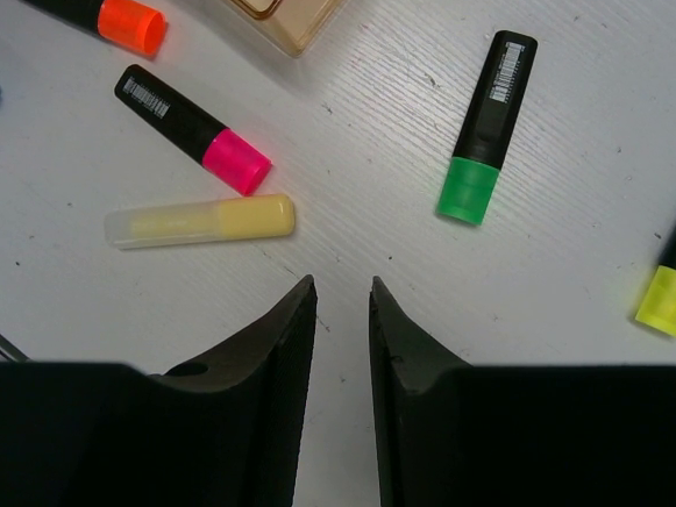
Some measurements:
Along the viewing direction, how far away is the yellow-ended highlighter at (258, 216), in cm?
Close to 25.8 centimetres.
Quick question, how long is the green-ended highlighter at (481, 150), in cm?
Best guess, 10.4 centimetres.
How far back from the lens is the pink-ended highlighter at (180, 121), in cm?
26.3 centimetres or so.
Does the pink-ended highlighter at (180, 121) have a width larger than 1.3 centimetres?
Yes.
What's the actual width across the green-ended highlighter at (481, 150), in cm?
2.5 centimetres, roughly.
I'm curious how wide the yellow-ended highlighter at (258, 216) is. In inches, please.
Somewhere near 0.9 inches.
